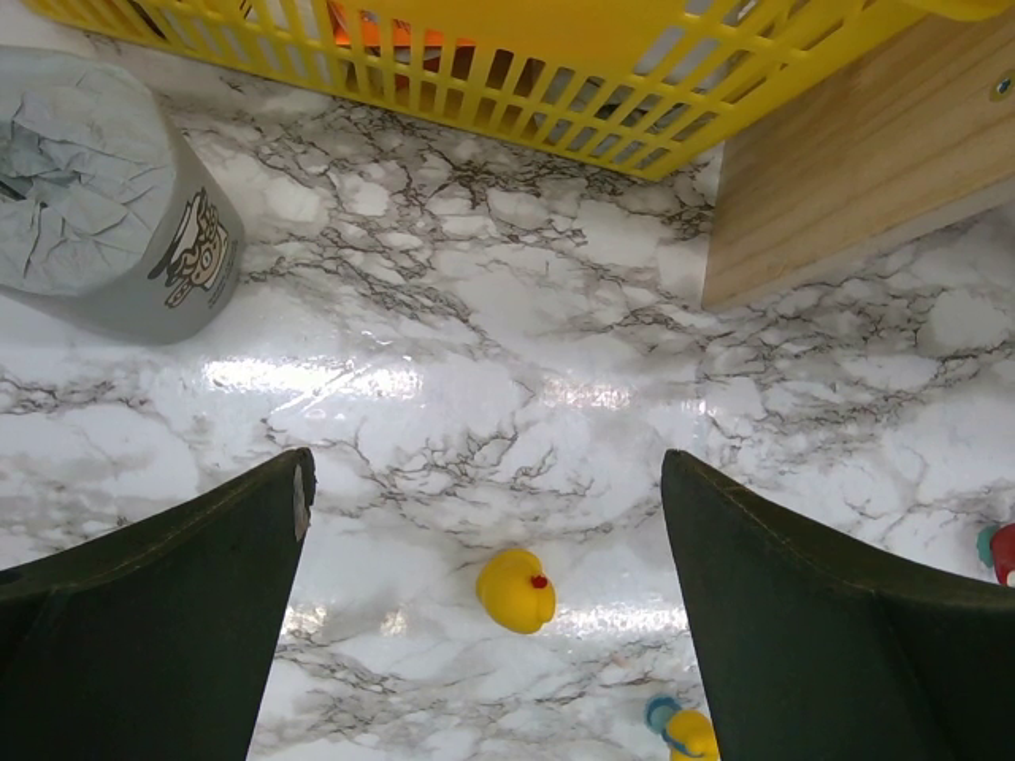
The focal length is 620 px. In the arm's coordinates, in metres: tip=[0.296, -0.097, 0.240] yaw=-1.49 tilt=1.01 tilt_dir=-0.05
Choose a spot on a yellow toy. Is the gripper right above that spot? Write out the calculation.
Yellow toy: pixel (516, 593)
Where the gripper would land: (428, 464)
Offset right in the image ≈ 0.042 m
Offset up in the image ≈ -0.067 m
Image right, in the arm's axes = (cos(yaw), sin(yaw)) = (cos(-1.49), sin(-1.49)) = (0.081, -0.997)
Image up, in the arm's axes = (-sin(yaw), cos(yaw)) = (0.997, 0.081)
Move = offset right · image right + offset up · image up = 0.042 · (0.081, -0.997) + (-0.067) · (0.997, 0.081) = (-0.063, -0.047) m
Target = tip + move = (0.296, -0.097) + (-0.063, -0.047) = (0.233, -0.144) m
Length of the move = √((-0.063)² + (-0.047)²) = 0.079 m
Lined up (within 0.02 m)? 0.079 ≥ 0.02, so no
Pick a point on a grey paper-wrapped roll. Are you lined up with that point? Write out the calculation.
Grey paper-wrapped roll: pixel (121, 237)
Where the gripper would land: (428, 464)
Offset right in the image ≈ -0.130 m
Offset up in the image ≈ 0.090 m
Image right, in the arm's axes = (cos(yaw), sin(yaw)) = (cos(-1.49), sin(-1.49)) = (0.081, -0.997)
Image up, in the arm's axes = (-sin(yaw), cos(yaw)) = (0.997, 0.081)
Move = offset right · image right + offset up · image up = -0.130 · (0.081, -0.997) + 0.090 · (0.997, 0.081) = (0.079, 0.137) m
Target = tip + move = (0.296, -0.097) + (0.079, 0.137) = (0.375, 0.040) m
Length of the move = √(0.079² + 0.137²) = 0.158 m
Lined up (within 0.02 m)? 0.158 ≥ 0.02, so no
